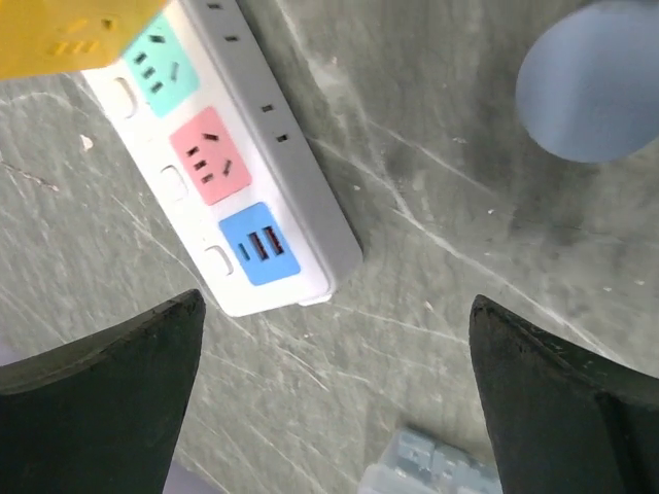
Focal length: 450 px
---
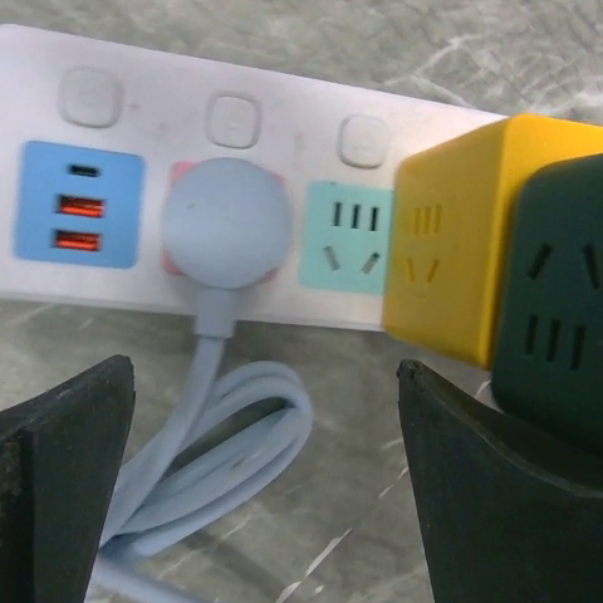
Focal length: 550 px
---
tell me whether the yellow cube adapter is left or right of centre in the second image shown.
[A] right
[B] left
A

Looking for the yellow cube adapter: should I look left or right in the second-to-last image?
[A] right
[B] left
B

